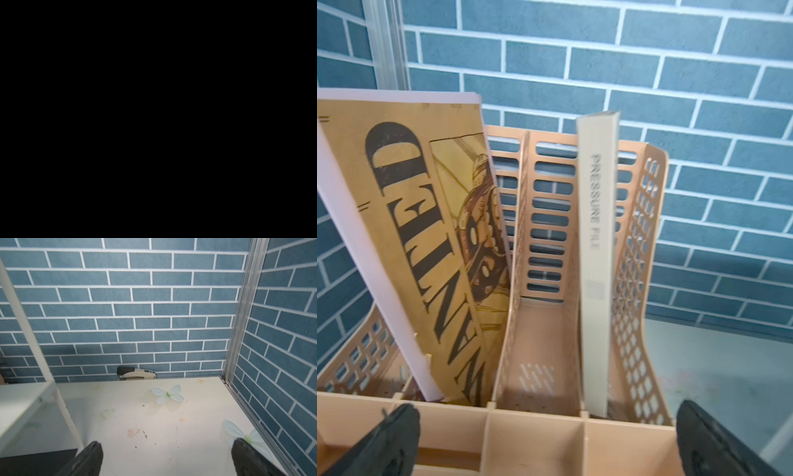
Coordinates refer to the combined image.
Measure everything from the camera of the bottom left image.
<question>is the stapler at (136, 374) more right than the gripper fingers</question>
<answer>No.</answer>
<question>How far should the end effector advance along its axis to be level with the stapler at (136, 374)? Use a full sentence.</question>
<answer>The along-axis distance from the fingertips to the stapler at (136, 374) works out to 38.5 centimetres.</answer>
